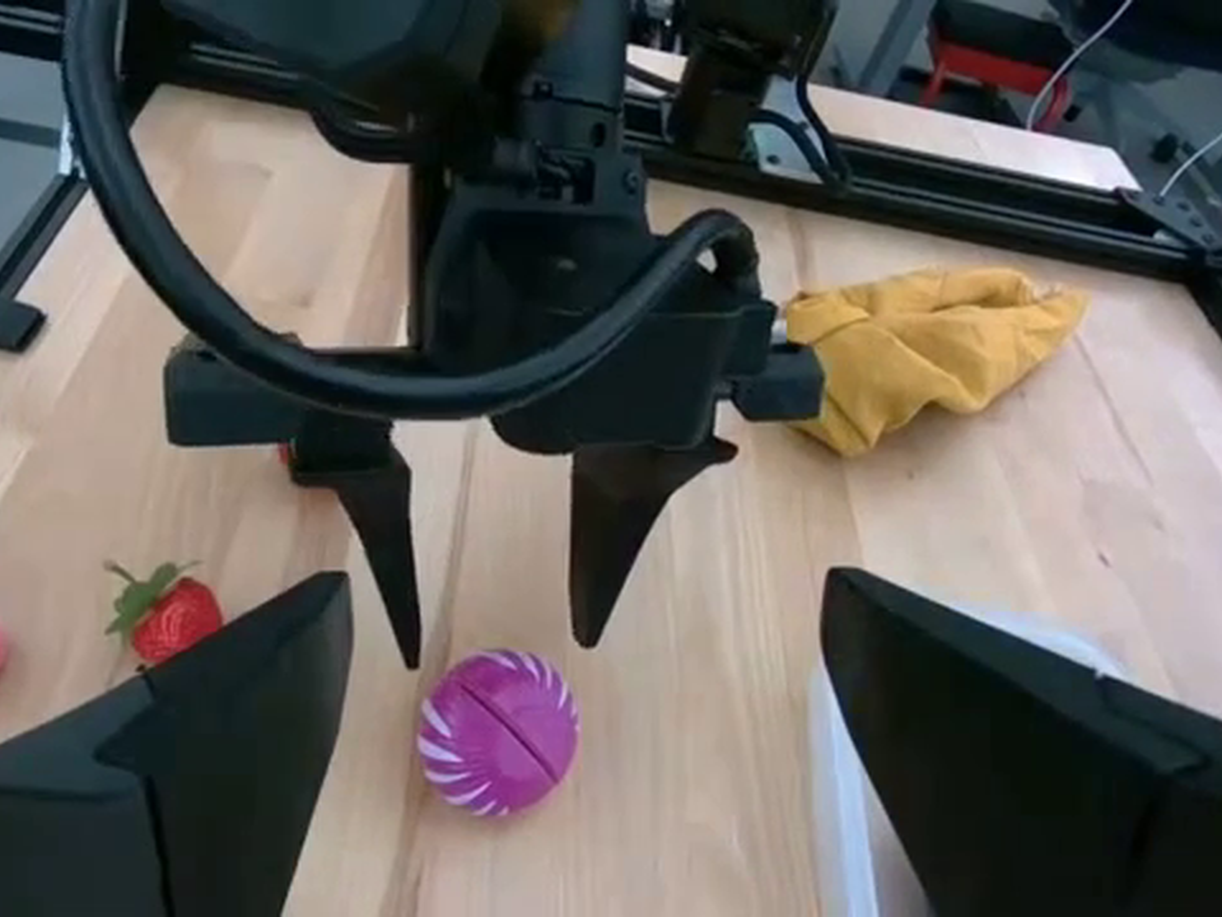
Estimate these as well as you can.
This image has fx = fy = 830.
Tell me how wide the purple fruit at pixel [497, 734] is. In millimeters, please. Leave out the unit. 54
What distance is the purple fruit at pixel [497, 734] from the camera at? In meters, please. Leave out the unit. 0.266
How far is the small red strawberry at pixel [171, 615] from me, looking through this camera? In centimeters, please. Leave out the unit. 28.5
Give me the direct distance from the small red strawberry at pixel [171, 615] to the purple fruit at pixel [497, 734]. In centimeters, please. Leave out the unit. 12.0
